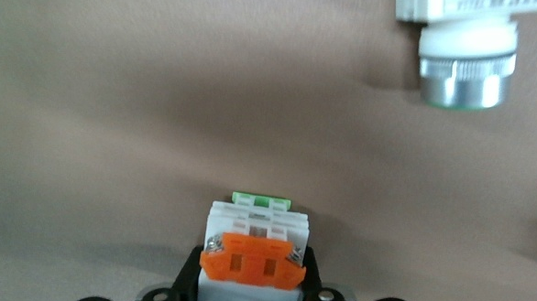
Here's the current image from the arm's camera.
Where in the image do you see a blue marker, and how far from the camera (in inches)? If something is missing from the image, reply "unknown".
unknown

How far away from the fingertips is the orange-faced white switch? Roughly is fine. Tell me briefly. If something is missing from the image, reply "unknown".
It's 2 in.

